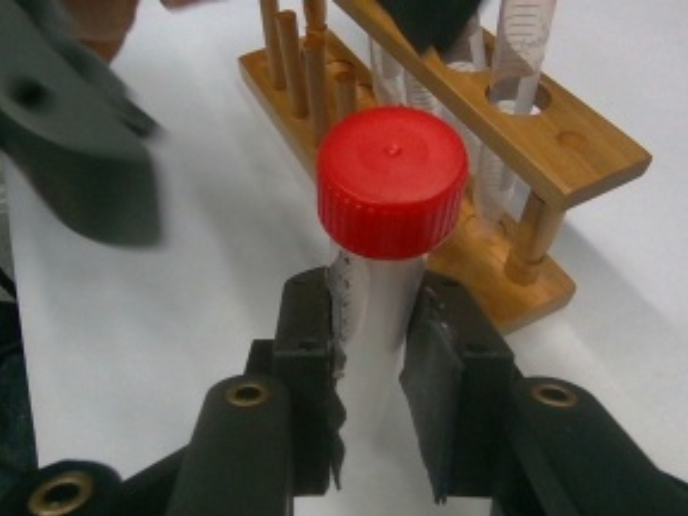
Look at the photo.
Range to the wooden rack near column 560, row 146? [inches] The depth is 6.6 in.
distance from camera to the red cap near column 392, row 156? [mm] The camera is 56 mm from the red cap near column 392, row 156.
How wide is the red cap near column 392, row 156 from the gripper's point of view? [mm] Approximately 15 mm.
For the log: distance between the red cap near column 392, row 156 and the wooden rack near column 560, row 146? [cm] My estimate is 13.4 cm.
